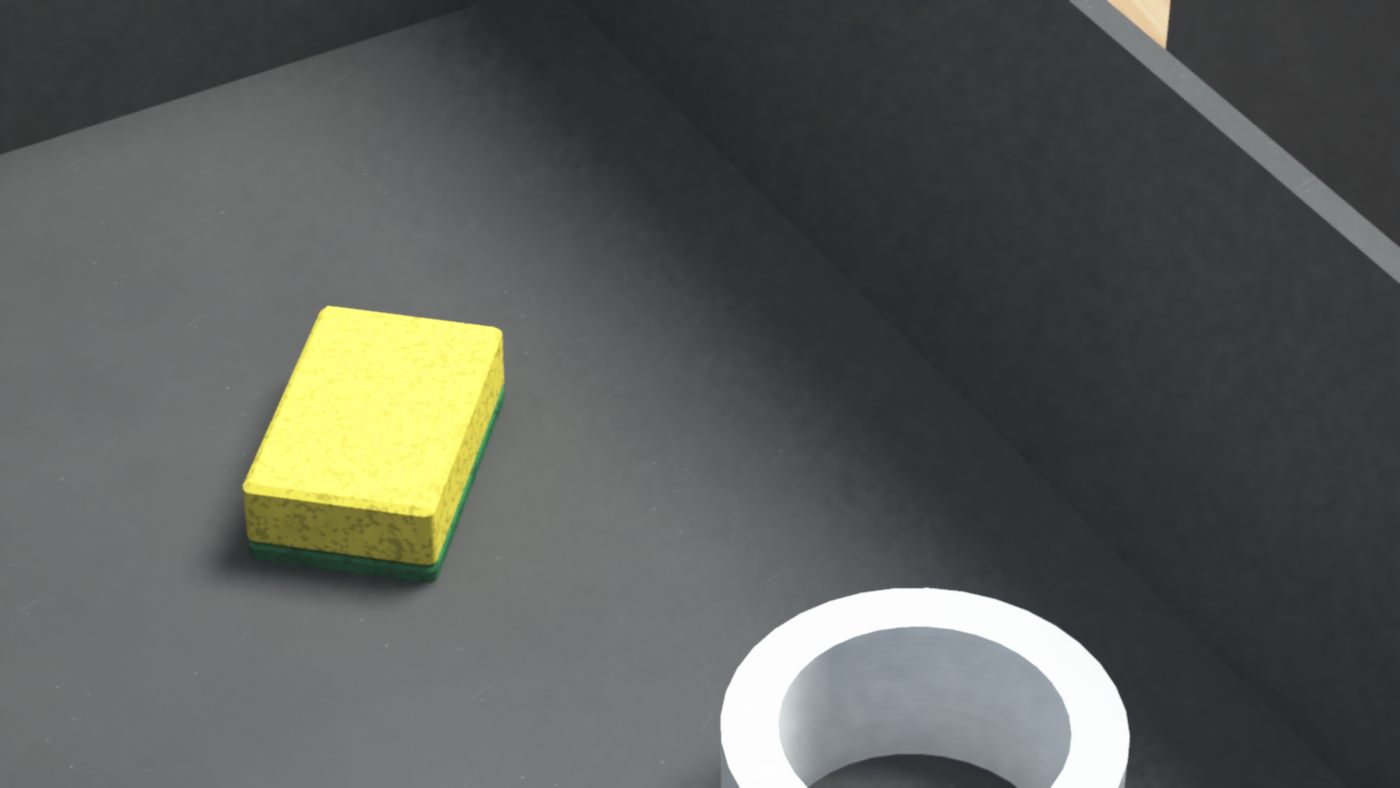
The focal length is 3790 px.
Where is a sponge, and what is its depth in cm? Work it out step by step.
Location: (375, 445)
Endpoints: (278, 407), (474, 480)
Size in pixels = √((474 - 278)² + (480 - 407)²) = 209 px
Physical size ≈ 6.1 cm
Distance from the camera = focal length · physical size / size in pixels = 3790 · 6.1 / 209 = 110.6 cm
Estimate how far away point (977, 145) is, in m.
1.096
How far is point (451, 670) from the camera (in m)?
1.064
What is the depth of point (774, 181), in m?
1.224
